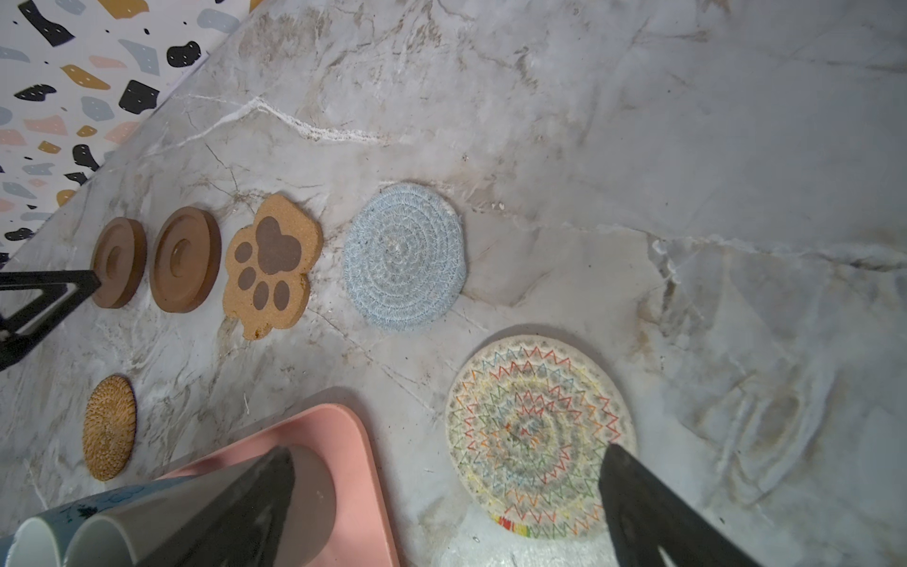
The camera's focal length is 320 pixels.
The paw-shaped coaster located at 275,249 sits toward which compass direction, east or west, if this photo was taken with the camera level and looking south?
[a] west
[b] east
[b] east
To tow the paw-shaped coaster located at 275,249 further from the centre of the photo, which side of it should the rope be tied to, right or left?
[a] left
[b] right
[a] left
